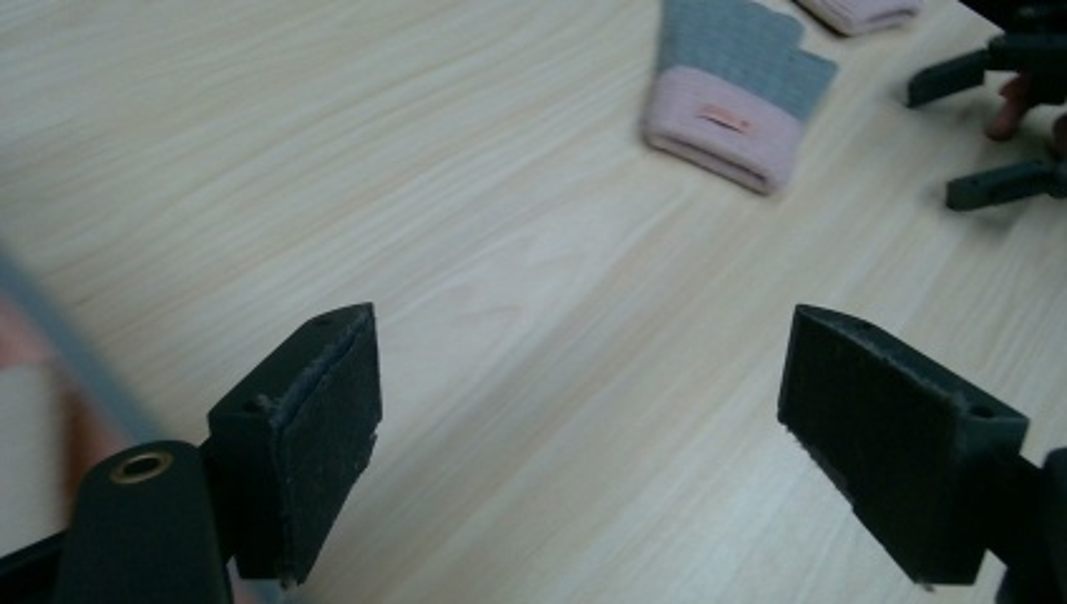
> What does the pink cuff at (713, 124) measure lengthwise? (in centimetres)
8.2 centimetres
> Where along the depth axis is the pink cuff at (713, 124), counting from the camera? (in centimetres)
28.6 centimetres
